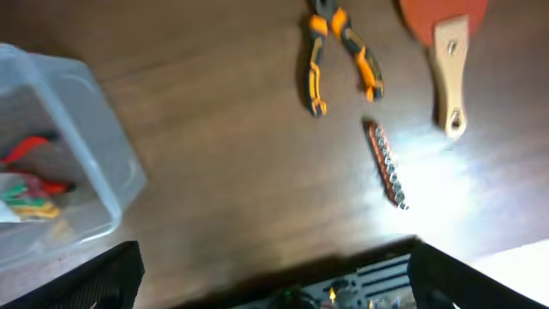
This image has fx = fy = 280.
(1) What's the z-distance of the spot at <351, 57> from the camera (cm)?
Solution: About 31.3 centimetres.
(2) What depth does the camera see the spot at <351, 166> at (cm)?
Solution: About 35.4 centimetres.
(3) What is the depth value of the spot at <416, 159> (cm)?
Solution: About 35.1 centimetres.
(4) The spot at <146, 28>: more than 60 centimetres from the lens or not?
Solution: Nope.
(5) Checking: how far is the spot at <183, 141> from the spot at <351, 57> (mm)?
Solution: About 222 millimetres.
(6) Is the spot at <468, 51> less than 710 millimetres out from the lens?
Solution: Yep.
